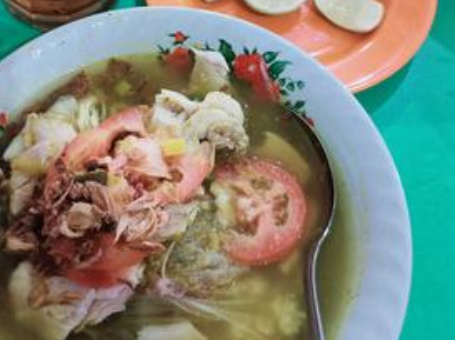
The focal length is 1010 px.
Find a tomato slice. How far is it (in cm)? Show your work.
Pixel: (262, 210)
Endpoints: (247, 157), (275, 260)
Size in pixels = sqrt((275 - 247)^2 + (260 - 157)^2) = 107 px
True size ≈ 4.4 cm
Depth = focal length * true size / size in pixels = 1010 * 4.4 / 107 = 41.5 cm
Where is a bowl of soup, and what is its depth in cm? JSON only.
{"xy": [154, 254], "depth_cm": 40.3}
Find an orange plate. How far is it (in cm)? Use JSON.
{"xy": [305, 20], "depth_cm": 50.0}
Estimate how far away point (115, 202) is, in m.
0.394
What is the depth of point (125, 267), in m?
0.397
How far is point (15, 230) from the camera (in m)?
0.403
